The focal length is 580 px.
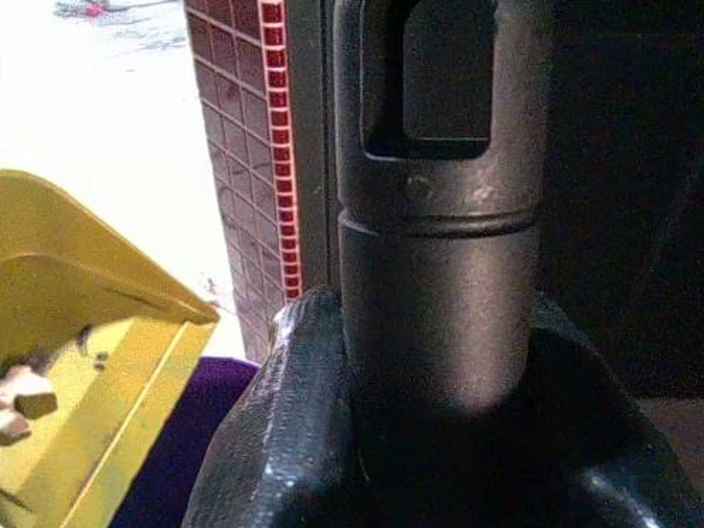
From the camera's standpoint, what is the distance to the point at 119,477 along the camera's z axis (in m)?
0.499

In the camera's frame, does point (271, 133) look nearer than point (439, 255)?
No

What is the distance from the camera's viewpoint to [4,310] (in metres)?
0.543

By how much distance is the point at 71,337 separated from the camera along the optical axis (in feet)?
1.825

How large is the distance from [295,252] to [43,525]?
0.336m

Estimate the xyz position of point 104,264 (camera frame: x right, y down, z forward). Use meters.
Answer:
(-0.245, 0.001, 0.583)

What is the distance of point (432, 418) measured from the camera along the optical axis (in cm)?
6.3

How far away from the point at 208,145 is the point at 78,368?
0.285 m

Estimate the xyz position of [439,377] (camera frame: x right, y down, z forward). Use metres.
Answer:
(0.009, 0.012, 0.061)

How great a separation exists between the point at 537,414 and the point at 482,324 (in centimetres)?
1.4

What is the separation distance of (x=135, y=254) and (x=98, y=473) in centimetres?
20.1

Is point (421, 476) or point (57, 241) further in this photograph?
point (57, 241)

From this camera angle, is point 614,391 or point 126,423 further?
point 126,423

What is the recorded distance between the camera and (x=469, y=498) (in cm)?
6.8

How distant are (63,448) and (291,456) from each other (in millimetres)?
521

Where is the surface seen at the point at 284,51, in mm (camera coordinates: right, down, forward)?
(-54, -170, 473)

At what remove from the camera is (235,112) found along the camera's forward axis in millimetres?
578

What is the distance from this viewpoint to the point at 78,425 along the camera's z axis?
514 mm

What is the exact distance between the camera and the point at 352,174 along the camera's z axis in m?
0.061

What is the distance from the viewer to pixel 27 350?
533 millimetres

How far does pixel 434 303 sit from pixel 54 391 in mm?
546
